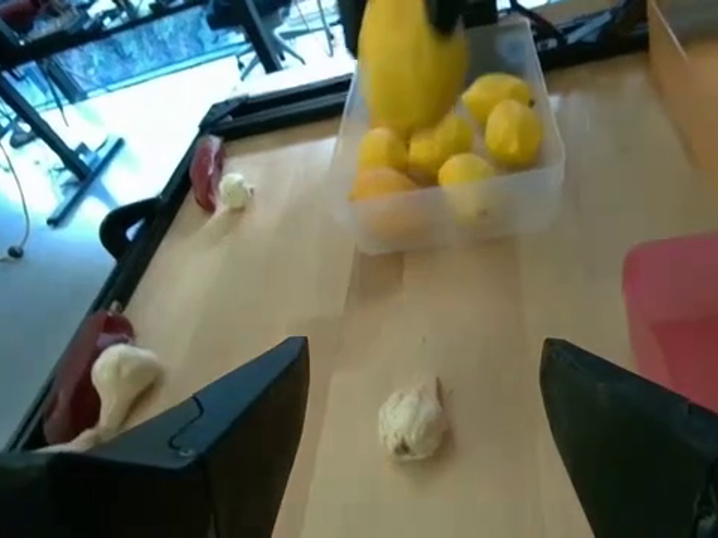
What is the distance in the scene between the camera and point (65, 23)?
193.4 centimetres

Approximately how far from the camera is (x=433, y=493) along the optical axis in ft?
0.908

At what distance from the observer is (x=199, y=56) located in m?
3.455

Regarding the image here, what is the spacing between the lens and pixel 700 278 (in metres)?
0.269

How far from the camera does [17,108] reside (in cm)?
255.3

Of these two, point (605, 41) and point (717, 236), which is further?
point (605, 41)

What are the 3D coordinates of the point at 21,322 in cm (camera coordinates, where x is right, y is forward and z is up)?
(-145.8, 216.0, -23.1)

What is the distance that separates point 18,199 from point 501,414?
356.7cm

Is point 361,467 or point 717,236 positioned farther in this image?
point 361,467

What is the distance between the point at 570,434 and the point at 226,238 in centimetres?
46.6

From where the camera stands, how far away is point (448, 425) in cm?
29.9

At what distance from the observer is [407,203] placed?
37.1 cm

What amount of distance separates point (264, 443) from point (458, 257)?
0.330 metres

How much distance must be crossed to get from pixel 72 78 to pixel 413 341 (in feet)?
13.472

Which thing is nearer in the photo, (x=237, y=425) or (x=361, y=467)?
(x=237, y=425)

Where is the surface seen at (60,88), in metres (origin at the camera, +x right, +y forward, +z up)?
(-2.168, 3.633, 1.312)

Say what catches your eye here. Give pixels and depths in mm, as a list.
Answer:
- held lemon (409, 63): 206 mm

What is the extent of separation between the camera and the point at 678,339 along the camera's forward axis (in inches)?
11.21
